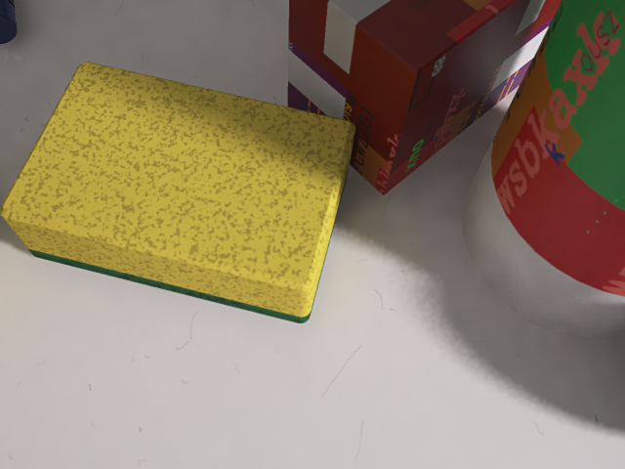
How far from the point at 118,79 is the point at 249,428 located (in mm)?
135

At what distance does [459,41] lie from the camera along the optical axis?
0.661 feet

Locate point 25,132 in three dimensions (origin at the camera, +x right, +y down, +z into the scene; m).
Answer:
(-0.119, -0.042, 0.266)

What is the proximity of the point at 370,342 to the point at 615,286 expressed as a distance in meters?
0.08

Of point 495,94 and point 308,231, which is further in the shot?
point 495,94

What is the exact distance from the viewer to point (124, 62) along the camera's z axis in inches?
11.24

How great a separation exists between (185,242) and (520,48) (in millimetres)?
151

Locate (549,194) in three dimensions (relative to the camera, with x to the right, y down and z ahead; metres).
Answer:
(0.068, -0.011, 0.185)

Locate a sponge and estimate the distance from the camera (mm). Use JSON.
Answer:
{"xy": [185, 190], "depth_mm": 217}

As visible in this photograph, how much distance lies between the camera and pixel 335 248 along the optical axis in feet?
0.81

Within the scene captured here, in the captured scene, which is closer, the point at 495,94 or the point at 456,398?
the point at 456,398

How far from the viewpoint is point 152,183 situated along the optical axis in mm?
218

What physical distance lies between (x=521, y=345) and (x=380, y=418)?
0.194 ft

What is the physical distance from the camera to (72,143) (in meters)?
0.22

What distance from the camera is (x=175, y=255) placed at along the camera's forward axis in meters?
0.21

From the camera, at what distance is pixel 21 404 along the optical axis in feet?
0.71

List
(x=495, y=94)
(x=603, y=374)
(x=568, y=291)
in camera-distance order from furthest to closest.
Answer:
(x=495, y=94)
(x=603, y=374)
(x=568, y=291)

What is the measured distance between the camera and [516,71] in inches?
10.60
